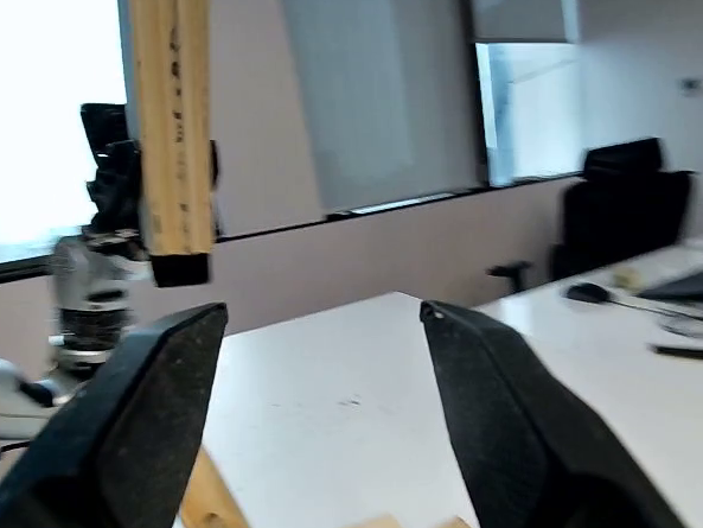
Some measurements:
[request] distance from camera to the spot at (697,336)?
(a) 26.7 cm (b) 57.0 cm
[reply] (b) 57.0 cm
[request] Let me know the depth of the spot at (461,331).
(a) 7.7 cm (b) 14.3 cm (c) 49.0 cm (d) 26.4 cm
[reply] (a) 7.7 cm
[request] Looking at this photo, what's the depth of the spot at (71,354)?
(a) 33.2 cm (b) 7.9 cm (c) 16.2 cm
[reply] (a) 33.2 cm
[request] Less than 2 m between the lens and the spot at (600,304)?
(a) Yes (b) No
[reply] (a) Yes
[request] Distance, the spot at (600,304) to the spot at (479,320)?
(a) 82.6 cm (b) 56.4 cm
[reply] (a) 82.6 cm
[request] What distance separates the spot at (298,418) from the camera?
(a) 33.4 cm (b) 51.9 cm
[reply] (b) 51.9 cm
